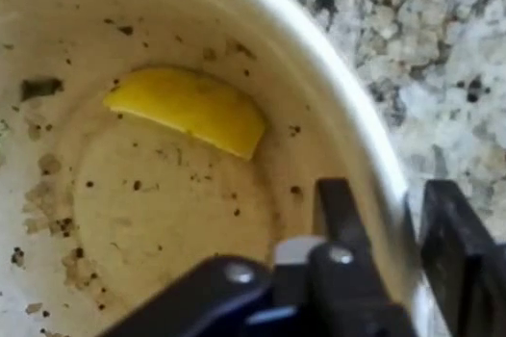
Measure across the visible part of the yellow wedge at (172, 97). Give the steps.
Real size ~ 5.1 cm
Opposite edges: (122, 78), (266, 132)
Size in pixels = sqrt((266 - 122)**2 + (132 - 78)**2) = 154 px
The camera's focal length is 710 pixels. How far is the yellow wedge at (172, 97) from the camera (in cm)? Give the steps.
Distance = focal length * real size / size in pixels = 710 * 5.1 / 154 = 23.5 cm
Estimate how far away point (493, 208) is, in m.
0.224
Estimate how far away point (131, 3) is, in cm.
20.8
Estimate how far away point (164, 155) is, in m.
0.245
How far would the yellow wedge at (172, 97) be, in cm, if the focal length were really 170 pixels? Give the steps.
Distance = focal length * real size / size in pixels = 170 * 5.1 / 154 = 5.6 cm
